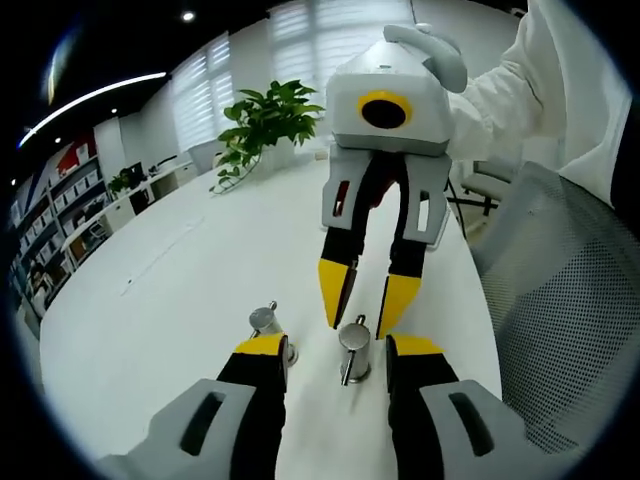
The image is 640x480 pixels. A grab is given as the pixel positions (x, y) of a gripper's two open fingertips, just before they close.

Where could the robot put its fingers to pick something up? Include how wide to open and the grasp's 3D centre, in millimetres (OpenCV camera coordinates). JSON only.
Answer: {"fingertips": [[324, 350], [373, 377]], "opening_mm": 42, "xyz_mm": [11, 85, 133]}

